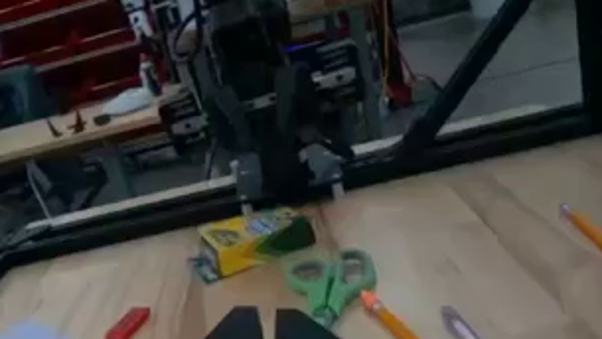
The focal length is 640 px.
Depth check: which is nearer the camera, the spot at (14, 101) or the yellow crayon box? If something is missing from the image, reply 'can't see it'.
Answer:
yellow crayon box
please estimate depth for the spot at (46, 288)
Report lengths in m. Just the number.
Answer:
0.68
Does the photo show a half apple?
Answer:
no
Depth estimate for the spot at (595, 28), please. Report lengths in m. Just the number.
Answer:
0.74
